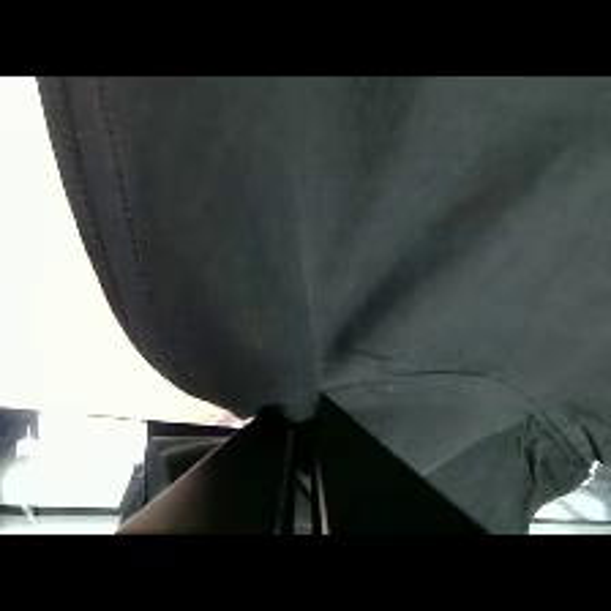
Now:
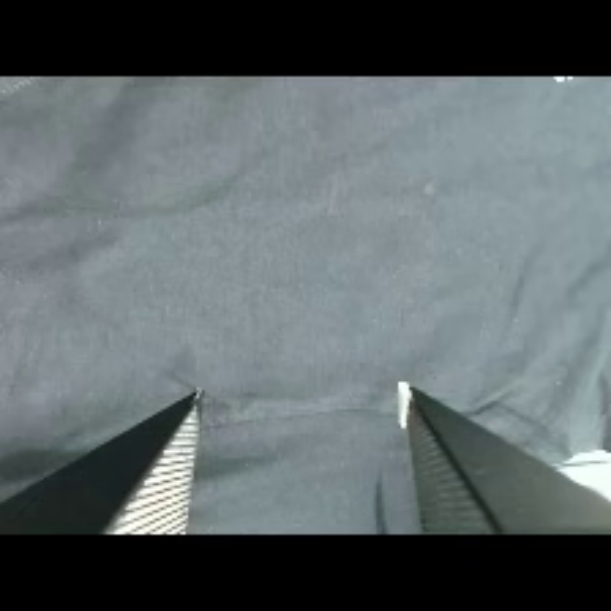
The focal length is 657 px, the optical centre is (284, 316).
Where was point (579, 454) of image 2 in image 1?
out of view
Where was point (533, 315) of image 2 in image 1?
out of view
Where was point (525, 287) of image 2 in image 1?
out of view
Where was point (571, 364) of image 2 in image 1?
out of view
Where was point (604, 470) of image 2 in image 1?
out of view
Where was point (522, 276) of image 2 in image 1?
out of view
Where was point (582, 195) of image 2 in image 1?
out of view
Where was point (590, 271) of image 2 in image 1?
out of view
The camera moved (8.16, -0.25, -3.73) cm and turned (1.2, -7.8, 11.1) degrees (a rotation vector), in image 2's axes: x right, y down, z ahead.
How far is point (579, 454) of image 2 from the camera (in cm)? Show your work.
In image 1: out of view, so can't triangulate
Depth by eye ≈ 33.9 cm
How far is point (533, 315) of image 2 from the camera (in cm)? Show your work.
In image 1: out of view, so can't triangulate
Depth by eye ≈ 30.4 cm
